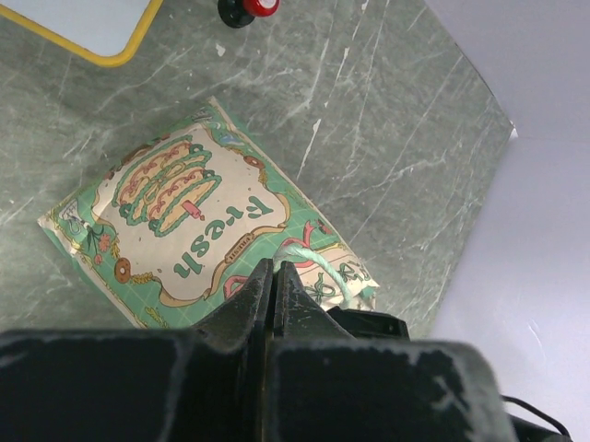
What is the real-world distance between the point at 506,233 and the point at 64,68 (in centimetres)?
96.9

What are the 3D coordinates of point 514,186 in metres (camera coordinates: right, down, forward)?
(0.574, -0.096, 0.929)

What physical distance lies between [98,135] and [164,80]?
0.094m

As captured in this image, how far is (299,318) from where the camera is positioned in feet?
0.284

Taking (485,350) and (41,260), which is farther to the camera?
(485,350)

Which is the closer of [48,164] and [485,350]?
[48,164]

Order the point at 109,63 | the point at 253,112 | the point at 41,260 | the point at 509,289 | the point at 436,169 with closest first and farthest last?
the point at 109,63 → the point at 41,260 → the point at 253,112 → the point at 436,169 → the point at 509,289

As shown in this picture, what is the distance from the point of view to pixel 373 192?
66.1 centimetres

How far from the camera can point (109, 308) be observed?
0.428 meters

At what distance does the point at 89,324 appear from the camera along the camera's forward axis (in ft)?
1.382

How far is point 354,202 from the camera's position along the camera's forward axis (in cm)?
63.7

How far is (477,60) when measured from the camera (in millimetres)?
727

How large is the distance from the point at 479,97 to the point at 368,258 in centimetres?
44.7

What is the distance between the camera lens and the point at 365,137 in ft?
2.003

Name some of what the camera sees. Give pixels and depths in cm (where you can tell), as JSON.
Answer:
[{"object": "bottle", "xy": [248, 8]}, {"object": "board", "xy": [84, 28], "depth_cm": 24.6}]

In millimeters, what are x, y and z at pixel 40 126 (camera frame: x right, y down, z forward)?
(-246, -94, 345)

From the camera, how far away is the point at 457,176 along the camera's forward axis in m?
0.819

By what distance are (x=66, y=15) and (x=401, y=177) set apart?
583 millimetres
